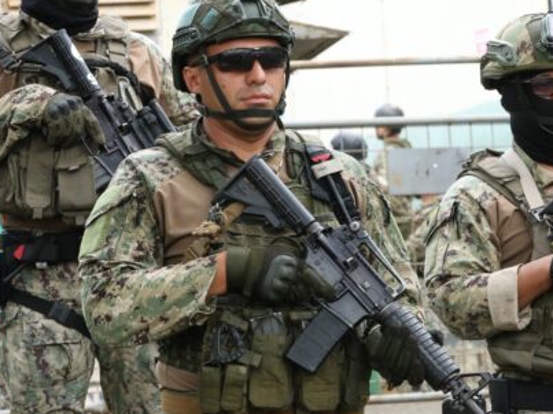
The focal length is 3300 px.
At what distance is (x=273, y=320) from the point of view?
27.9 ft

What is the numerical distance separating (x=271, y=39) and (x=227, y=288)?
85 centimetres

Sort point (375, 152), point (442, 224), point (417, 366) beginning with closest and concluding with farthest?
point (417, 366) < point (442, 224) < point (375, 152)

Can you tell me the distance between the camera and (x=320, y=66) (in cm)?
1757

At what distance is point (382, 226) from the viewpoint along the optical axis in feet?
29.3

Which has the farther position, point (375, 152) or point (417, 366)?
point (375, 152)

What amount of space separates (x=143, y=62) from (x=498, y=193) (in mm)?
2112

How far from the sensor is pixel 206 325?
8.56 metres

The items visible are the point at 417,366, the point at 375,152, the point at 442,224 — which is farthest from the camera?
the point at 375,152

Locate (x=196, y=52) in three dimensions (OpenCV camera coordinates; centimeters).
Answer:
(-22, -42, 892)

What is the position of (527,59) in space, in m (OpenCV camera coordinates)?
(0.80, -0.47, 10.51)

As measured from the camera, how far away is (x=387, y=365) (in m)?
8.23

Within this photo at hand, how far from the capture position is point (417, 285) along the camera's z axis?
347 inches

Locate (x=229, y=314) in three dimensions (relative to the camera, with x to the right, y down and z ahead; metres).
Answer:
(-0.12, 0.28, 8.52)

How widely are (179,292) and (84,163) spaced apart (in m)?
3.19

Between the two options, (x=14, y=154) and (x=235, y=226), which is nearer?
(x=235, y=226)

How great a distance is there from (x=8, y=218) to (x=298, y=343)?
11.1 ft

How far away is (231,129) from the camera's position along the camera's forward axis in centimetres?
887

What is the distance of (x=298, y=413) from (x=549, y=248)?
77.4 inches

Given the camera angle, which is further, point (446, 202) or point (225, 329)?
point (446, 202)

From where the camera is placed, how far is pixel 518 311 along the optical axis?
9907 millimetres

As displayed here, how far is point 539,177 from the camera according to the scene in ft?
34.4

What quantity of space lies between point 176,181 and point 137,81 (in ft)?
10.6
